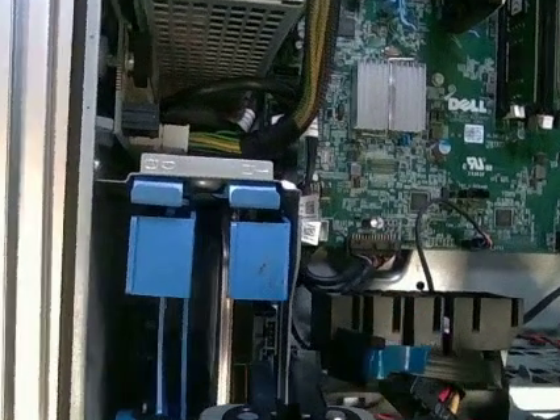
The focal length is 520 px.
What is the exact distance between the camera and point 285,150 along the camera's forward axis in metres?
0.27

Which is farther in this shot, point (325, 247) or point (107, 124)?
point (325, 247)

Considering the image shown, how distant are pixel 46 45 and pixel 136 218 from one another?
0.21m

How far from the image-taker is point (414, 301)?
25.3cm

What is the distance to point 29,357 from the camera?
0.31 metres

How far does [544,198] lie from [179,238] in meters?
0.28

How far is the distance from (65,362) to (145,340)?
5.3cm

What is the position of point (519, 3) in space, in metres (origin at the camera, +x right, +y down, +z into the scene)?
(0.148, -0.128, 0.331)

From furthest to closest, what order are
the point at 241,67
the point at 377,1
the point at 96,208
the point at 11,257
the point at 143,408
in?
the point at 377,1, the point at 11,257, the point at 241,67, the point at 143,408, the point at 96,208

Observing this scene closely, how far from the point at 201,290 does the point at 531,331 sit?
25.2 centimetres

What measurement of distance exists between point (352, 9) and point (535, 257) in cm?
20.5

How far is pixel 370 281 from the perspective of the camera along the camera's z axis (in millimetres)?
339

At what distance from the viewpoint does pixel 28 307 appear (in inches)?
12.20

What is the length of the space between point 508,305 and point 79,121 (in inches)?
8.54

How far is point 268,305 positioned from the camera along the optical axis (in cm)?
18.2

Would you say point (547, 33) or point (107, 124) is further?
point (547, 33)

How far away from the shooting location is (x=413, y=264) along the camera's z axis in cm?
34.6

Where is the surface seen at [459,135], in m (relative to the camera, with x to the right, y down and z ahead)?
(0.114, -0.048, 0.341)

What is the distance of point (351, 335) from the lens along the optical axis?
0.770 ft

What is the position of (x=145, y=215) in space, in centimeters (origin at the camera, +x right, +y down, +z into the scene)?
(-4.7, 0.2, 17.7)

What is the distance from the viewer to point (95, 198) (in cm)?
16.0

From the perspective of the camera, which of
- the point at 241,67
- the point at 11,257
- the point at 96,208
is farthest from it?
the point at 11,257

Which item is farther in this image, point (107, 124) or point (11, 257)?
point (11, 257)
